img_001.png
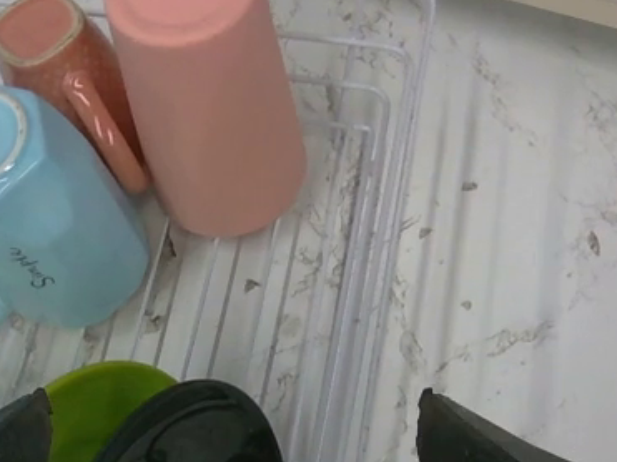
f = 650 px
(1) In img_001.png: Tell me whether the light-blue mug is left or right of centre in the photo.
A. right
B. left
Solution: B
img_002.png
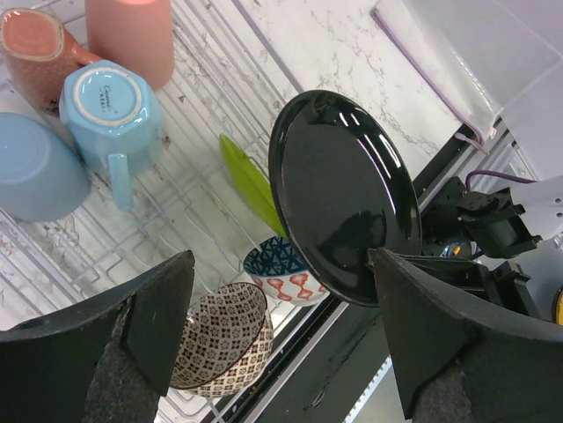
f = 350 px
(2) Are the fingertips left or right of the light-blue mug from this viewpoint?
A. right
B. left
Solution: A
